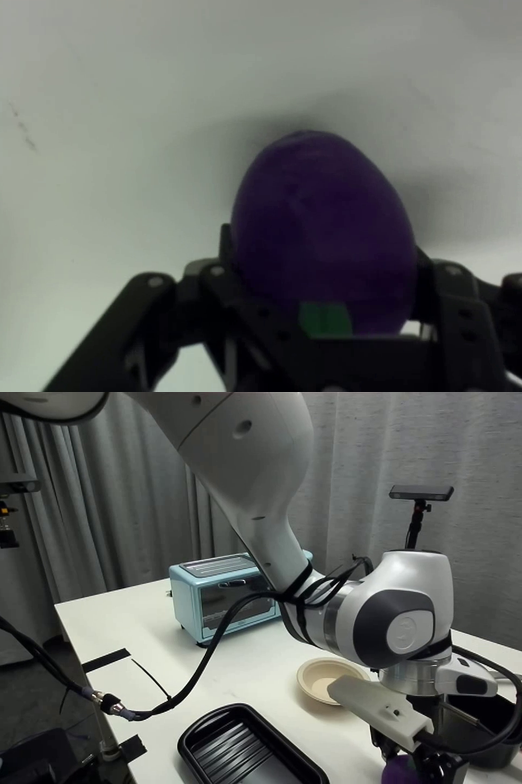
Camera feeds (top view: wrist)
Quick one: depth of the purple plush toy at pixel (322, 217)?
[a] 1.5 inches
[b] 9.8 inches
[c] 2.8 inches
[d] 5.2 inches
d
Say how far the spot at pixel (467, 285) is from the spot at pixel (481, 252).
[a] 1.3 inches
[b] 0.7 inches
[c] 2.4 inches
c
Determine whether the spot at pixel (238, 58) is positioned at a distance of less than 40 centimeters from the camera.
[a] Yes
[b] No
a
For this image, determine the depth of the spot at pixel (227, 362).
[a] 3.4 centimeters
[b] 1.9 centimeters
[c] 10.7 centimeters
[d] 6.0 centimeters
c
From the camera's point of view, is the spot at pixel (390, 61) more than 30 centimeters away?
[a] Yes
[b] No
b
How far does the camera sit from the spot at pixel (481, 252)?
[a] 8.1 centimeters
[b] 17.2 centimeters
b
